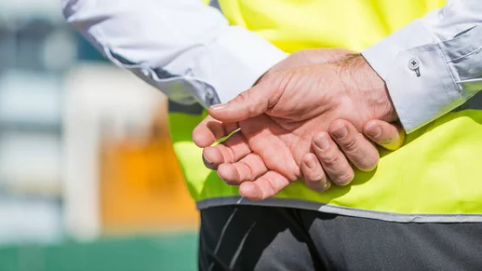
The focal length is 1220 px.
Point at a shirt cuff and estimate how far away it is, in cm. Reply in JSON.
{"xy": [415, 75], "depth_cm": 107.1}
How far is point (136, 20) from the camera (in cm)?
122.2
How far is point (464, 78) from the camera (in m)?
1.06
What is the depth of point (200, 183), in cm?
121.3
